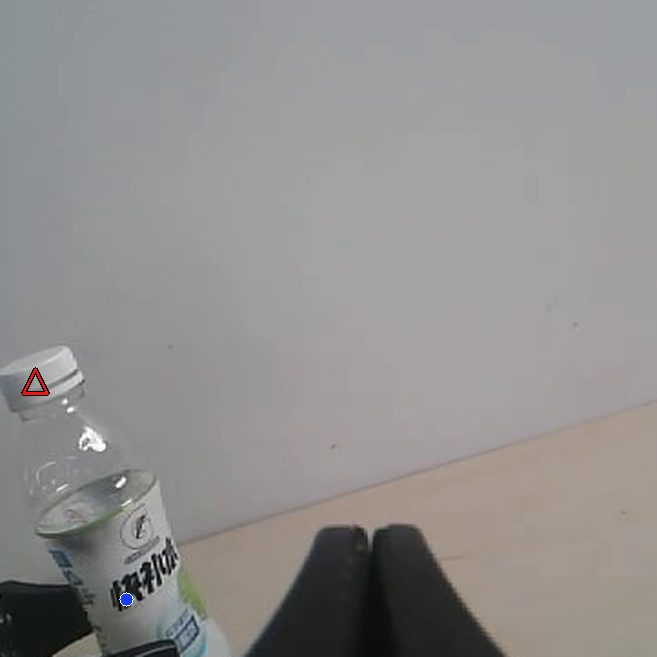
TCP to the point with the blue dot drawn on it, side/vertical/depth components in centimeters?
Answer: Measured from the fingertips in the gripper frame, the point with the blue dot drawn on it lies 12.1 cm to the left, 21.6 cm down and 29.6 cm forward.
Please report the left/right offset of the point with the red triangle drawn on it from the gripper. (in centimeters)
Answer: With respect to the gripper tips, the lateral displacement of the point with the red triangle drawn on it is 15.9 cm to the left.
